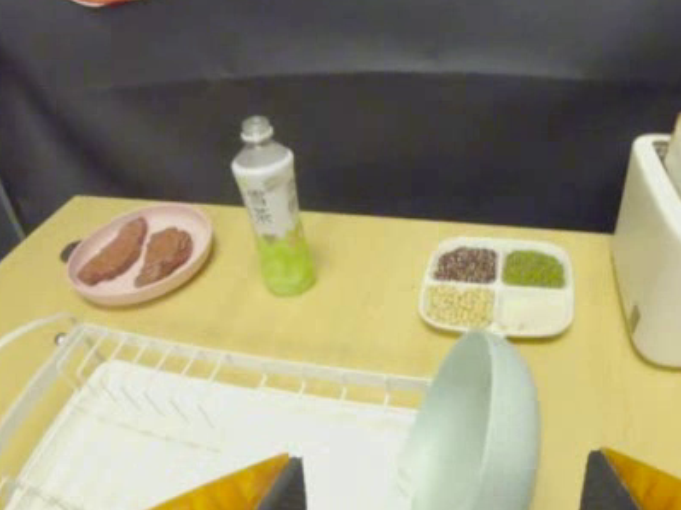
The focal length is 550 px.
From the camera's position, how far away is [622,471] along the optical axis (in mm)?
116

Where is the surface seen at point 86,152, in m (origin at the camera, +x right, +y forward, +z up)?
(-0.489, 0.942, 0.213)

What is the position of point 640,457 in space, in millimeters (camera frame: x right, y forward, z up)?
(234, 369, -194)

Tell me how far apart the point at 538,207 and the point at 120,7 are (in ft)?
2.47

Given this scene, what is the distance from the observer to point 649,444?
37.9 cm

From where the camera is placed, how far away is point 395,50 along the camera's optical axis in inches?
27.07

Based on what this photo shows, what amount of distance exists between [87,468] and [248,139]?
0.39 metres

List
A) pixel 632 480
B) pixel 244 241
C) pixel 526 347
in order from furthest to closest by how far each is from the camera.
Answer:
pixel 244 241 → pixel 526 347 → pixel 632 480

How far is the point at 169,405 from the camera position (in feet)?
1.56

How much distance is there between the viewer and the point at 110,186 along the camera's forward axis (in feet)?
3.21

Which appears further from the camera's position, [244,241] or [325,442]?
[244,241]

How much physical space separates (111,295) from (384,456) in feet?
1.24

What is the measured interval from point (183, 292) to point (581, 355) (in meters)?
0.45

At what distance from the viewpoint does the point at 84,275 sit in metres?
0.66

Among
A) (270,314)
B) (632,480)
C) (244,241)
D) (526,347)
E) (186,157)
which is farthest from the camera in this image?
(186,157)

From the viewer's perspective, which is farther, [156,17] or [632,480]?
[156,17]

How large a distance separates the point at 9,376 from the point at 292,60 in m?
0.60

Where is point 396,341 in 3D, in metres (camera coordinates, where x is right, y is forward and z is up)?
(0.053, 0.532, -0.098)

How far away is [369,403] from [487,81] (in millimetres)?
492

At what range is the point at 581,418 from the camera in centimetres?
41.6

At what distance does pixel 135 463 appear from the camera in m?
0.42

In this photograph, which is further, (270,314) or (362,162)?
(362,162)

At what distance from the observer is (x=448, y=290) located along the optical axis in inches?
22.62
